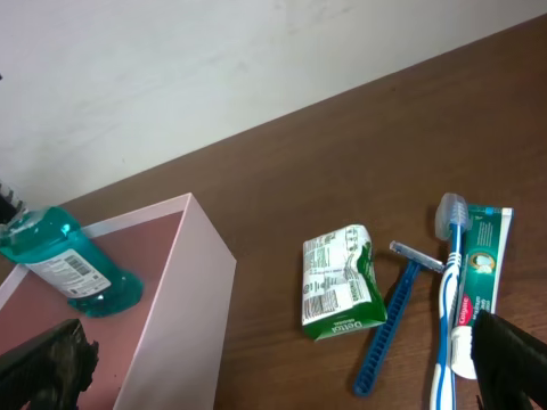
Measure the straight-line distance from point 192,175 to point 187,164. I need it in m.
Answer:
0.052 m
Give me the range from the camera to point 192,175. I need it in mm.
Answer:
572 mm
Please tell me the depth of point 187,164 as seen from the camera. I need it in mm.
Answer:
616 mm
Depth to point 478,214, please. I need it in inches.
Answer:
11.5 in
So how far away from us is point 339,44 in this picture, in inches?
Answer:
21.9 in
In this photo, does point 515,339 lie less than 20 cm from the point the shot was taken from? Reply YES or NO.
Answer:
YES
